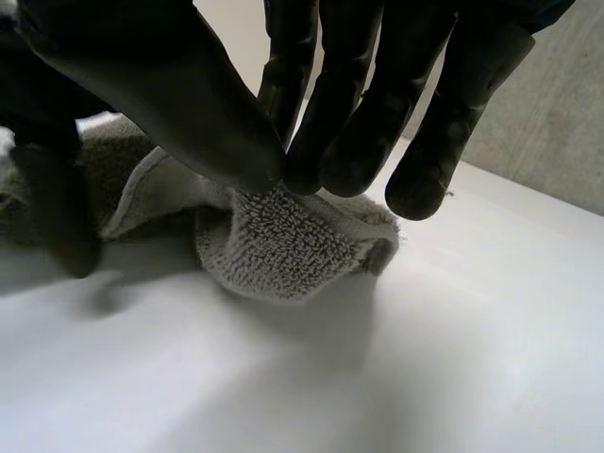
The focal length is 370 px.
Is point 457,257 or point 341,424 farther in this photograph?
point 457,257

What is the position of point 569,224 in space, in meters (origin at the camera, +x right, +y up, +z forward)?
(0.364, -0.001, 0.495)

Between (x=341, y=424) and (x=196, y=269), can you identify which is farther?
(x=196, y=269)

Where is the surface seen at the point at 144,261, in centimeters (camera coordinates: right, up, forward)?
(-10.5, -2.6, 25.4)

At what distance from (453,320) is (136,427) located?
207 millimetres

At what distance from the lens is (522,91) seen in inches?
23.33

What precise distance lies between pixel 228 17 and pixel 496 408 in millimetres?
799

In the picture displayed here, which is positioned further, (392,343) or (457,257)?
(457,257)

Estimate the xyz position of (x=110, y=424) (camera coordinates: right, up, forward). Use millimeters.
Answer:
(-83, -89, 162)

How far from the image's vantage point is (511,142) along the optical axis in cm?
62.0

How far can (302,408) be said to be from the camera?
0.605ft

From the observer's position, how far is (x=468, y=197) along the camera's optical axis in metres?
0.510

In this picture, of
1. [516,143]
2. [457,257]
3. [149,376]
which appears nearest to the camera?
[149,376]

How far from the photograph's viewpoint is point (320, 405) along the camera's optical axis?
0.187 m

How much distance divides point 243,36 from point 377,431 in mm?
809

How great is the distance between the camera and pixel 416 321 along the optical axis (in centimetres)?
25.4

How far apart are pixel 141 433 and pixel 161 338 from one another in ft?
0.180

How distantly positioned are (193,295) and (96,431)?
3.61 inches

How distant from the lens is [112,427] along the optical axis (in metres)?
0.161

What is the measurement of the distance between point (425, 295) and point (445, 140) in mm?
191

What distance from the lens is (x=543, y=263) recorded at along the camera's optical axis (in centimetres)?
36.6

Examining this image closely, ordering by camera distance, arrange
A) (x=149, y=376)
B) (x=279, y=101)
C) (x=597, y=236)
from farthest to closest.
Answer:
(x=597, y=236), (x=149, y=376), (x=279, y=101)

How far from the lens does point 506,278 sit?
0.326 m
